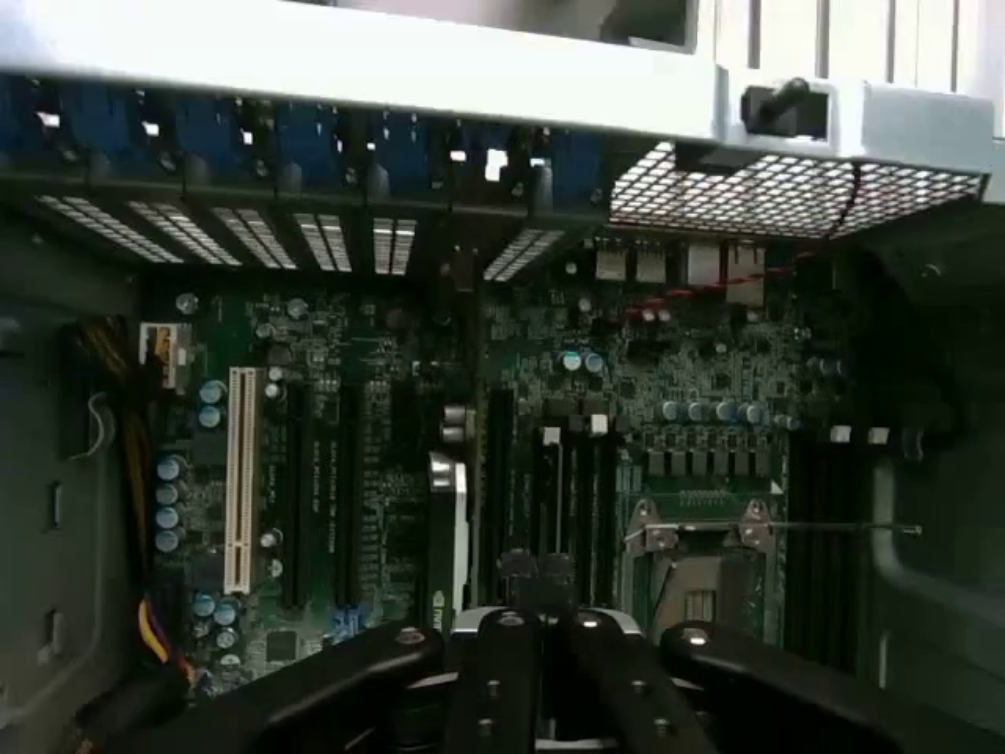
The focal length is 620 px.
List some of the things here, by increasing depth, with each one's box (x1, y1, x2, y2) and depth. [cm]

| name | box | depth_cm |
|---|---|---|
| blue capacitor | [154, 484, 179, 506] | 23.3 |
| blue capacitor | [155, 506, 179, 529] | 23.3 |
| blue capacitor | [157, 454, 187, 482] | 23.4 |
| blue capacitor | [154, 529, 179, 553] | 23.4 |
| white pci slot | [223, 368, 261, 594] | 23.4 |
| blue capacitor | [192, 592, 217, 617] | 23.5 |
| blue capacitor | [198, 405, 221, 429] | 23.7 |
| blue capacitor | [199, 380, 226, 405] | 23.7 |
| blue capacitor | [214, 598, 237, 627] | 23.8 |
| black memory slot | [281, 383, 314, 609] | 24.9 |
| green computer motherboard | [141, 251, 842, 693] | 25.2 |
| black memory slot | [334, 385, 364, 605] | 25.3 |
| blue capacitor | [559, 350, 583, 372] | 26.2 |
| black memory slot | [479, 388, 515, 603] | 26.4 |
| blue capacitor | [584, 353, 605, 374] | 26.6 |
| black memory slot | [529, 430, 562, 556] | 26.7 |
| black memory slot | [575, 434, 597, 605] | 26.9 |
| black memory slot | [559, 435, 576, 555] | 26.9 |
| black memory slot | [594, 434, 619, 608] | 27.3 |
| blue capacitor | [716, 401, 736, 423] | 27.9 |

